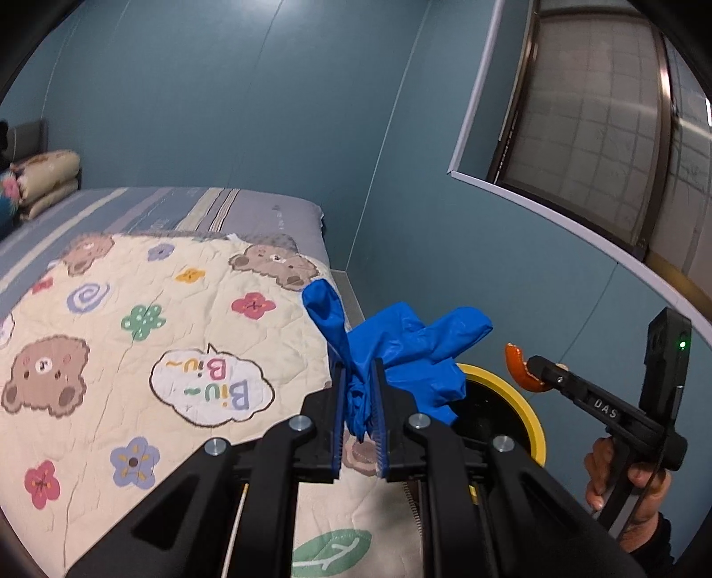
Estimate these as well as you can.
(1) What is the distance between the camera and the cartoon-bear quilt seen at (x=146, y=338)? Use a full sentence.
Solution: Relative to the camera, the cartoon-bear quilt seen at (x=146, y=338) sits at a depth of 37 cm.
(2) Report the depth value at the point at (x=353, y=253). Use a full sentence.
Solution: The camera's distance to the point at (x=353, y=253) comes out to 180 cm.
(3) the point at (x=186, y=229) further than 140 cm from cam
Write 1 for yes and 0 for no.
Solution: 0
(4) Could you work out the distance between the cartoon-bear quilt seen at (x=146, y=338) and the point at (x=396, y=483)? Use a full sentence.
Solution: The actual distance between the cartoon-bear quilt seen at (x=146, y=338) and the point at (x=396, y=483) is close to 45 cm.
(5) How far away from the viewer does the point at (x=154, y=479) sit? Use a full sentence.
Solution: From the lens, the point at (x=154, y=479) is about 20 cm away.
